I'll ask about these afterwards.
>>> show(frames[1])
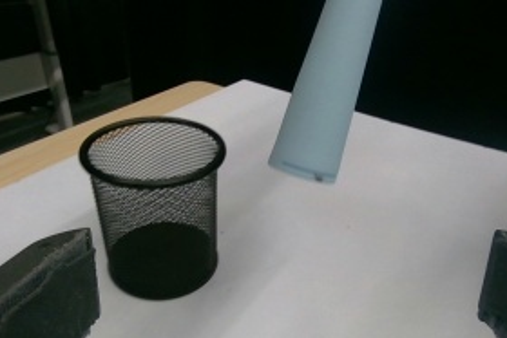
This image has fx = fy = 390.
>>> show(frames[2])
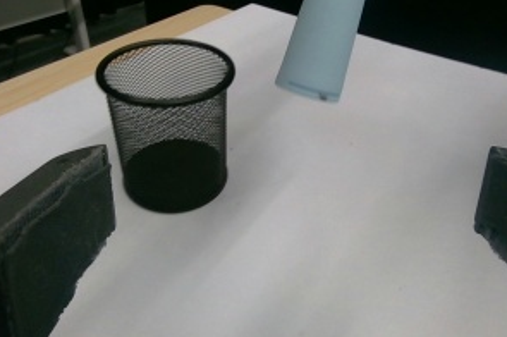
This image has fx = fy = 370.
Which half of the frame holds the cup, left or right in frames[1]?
left
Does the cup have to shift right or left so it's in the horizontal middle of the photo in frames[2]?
right
